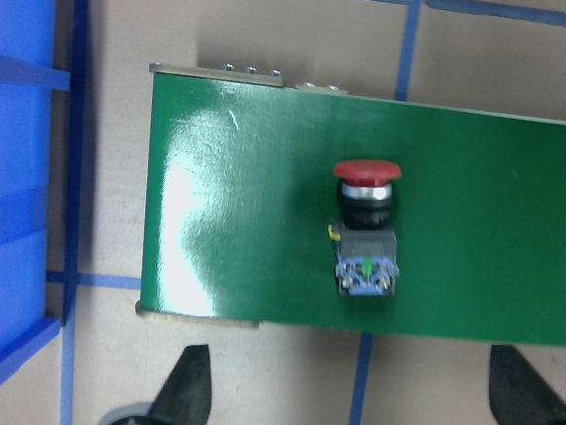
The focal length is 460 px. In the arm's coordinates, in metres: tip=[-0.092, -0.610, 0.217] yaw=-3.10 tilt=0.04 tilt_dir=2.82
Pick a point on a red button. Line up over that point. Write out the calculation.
Red button: at (369, 173)
Spot straight below the gripper: (331, 255)
Offset right in the image ≈ 0.023 m
Offset up in the image ≈ 0.052 m
Image right, in the arm's axes = (cos(yaw), sin(yaw)) = (cos(-3.10), sin(-3.10)) = (-0.999, -0.042)
Image up, in the arm's axes = (-sin(yaw), cos(yaw)) = (0.042, -0.999)
Move = offset right * image right + offset up * image up = 0.023 * (-0.999, -0.042) + 0.052 * (0.042, -0.999) = (-0.021, -0.053) m
Target = tip + move = (-0.092, -0.610) + (-0.021, -0.053) = (-0.113, -0.663) m
Distance to move = sqrt((-0.021)^2 + (-0.053)^2) = 0.057 m
Lined up before the move (within 0.02 m)? 0.057 >= 0.02, so no
